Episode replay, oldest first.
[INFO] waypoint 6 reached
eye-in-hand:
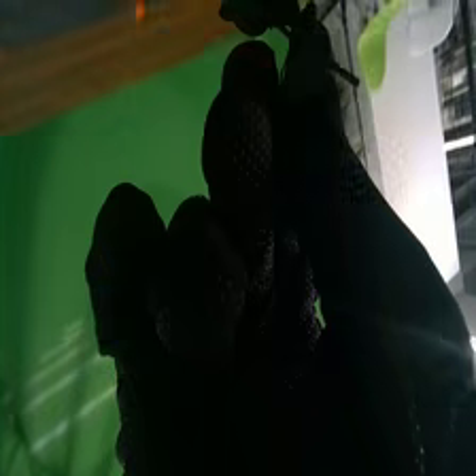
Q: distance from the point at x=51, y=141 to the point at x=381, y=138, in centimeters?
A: Somewhere around 288.5 centimeters.
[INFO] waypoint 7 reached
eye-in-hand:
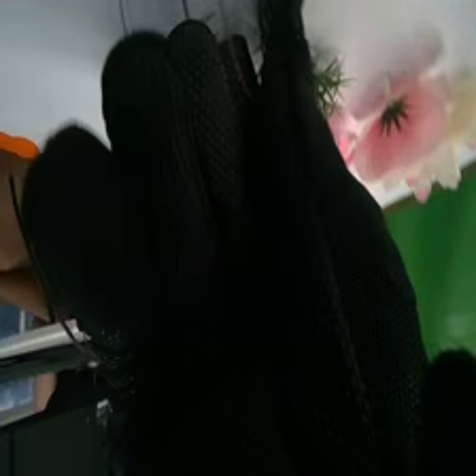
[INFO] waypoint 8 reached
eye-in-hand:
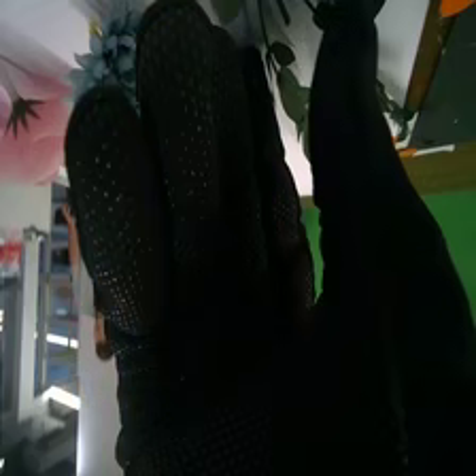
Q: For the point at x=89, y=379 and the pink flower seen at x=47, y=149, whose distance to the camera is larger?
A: My answer is the point at x=89, y=379.
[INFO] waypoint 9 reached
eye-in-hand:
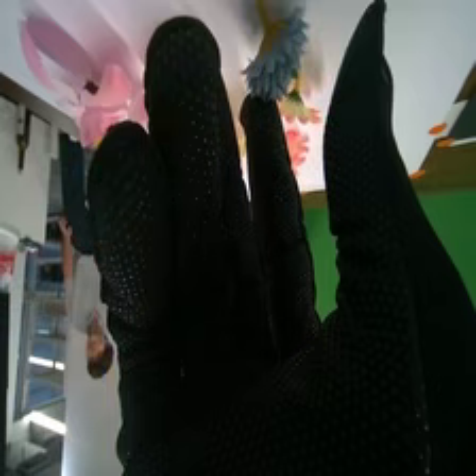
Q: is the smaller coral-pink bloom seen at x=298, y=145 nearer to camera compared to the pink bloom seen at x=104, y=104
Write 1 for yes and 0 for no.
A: 0
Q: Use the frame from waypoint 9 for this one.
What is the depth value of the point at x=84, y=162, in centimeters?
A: About 180.1 centimeters from the camera.
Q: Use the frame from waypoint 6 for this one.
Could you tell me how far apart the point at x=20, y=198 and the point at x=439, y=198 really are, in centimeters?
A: Somewhere around 395.7 centimeters.
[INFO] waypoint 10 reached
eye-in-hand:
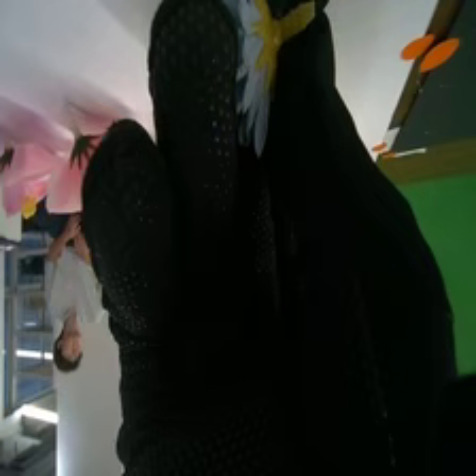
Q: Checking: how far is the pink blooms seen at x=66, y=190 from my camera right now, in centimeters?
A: It's about 13.9 centimeters away.
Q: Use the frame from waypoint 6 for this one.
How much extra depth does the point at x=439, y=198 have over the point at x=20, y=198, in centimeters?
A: 194.4 centimeters behind.
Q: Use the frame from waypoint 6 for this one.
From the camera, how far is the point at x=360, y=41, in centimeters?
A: 248.0 centimeters.
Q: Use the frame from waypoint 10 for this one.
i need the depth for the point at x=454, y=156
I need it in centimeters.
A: Roughly 24.8 centimeters from the viewpoint.
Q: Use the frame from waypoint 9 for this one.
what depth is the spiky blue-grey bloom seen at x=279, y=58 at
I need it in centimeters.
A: 12.2 centimeters.
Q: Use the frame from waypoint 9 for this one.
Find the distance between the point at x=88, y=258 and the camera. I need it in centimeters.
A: I'd estimate 220.5 centimeters.
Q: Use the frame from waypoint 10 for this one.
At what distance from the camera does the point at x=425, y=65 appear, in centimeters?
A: It's roughly 12.5 centimeters from the lens.
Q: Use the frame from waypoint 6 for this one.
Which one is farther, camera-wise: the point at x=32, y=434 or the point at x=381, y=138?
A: The more distant is the point at x=381, y=138.
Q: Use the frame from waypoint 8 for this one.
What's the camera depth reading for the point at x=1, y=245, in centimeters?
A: The point at x=1, y=245 sits about 168.2 centimeters away.
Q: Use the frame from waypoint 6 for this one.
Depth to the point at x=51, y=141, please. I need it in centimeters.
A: 106.4 centimeters, roughly.
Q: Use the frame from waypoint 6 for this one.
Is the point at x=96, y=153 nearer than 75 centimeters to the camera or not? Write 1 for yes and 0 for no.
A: 0
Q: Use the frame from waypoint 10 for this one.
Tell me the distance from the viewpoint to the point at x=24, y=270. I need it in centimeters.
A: Its depth is about 373.9 centimeters.
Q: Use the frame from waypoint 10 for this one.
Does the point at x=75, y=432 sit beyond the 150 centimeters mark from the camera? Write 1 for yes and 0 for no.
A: 1
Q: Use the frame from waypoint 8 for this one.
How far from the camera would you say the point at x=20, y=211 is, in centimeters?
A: Somewhere near 171.0 centimeters.
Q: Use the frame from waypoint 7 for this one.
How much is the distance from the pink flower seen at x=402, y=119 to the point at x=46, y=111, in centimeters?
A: ~19.1 centimeters
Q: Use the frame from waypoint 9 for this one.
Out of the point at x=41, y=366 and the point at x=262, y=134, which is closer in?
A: It's the point at x=262, y=134.
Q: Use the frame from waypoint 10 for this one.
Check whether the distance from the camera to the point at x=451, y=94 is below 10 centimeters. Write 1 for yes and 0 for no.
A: 0
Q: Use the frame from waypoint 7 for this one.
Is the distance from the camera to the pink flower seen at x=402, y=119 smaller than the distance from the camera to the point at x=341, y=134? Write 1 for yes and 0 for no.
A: 1
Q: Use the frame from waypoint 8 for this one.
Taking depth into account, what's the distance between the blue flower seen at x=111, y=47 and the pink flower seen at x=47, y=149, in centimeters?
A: About 6.5 centimeters, straight-line.
